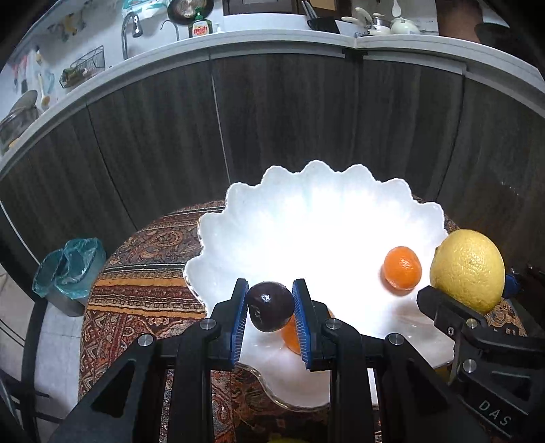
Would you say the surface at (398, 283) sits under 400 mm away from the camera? Yes.
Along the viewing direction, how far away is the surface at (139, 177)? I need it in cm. Around 57.4 cm.
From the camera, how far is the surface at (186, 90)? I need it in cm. Around 44.7 cm.
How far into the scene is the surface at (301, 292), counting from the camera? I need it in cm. Around 10.5 cm.
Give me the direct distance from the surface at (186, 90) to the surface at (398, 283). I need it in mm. Around 625 mm.
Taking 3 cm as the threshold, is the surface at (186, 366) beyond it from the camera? Yes.
